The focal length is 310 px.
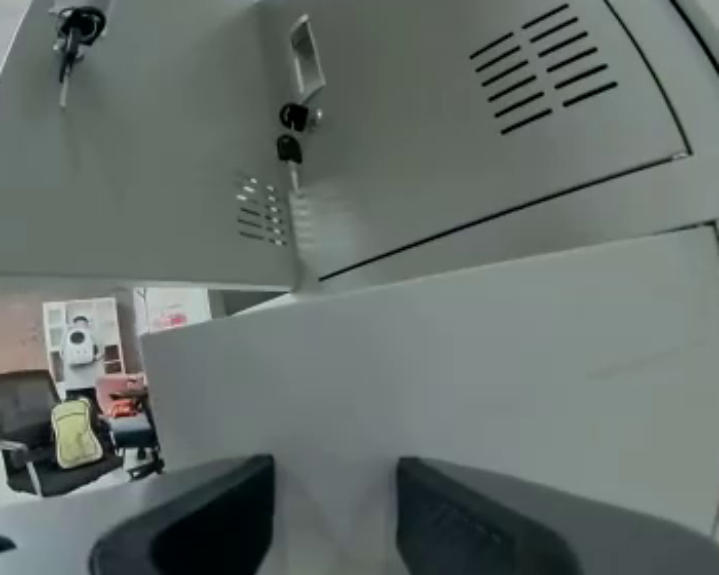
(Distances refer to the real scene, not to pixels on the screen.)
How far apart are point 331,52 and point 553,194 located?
230 millimetres

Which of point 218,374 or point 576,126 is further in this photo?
point 576,126

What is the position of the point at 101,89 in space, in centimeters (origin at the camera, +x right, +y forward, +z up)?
(-15.1, 13.4, 12.4)

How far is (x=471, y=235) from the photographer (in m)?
0.180

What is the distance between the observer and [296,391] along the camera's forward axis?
0.323 ft

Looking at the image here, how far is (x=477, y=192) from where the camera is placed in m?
0.176

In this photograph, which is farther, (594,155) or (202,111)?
(202,111)

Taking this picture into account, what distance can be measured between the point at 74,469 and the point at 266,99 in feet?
6.154

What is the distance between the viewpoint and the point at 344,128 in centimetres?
24.5

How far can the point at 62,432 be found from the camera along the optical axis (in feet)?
3.539

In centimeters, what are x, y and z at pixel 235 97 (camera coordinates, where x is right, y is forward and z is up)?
(-11.3, 25.5, 18.1)

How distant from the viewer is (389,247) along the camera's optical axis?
0.728ft

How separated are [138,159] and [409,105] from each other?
0.181 metres

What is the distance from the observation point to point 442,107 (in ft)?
0.610

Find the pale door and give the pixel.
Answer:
[531,368]

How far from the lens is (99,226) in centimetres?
12.8

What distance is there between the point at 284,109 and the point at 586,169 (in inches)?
8.86

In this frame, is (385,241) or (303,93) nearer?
(385,241)
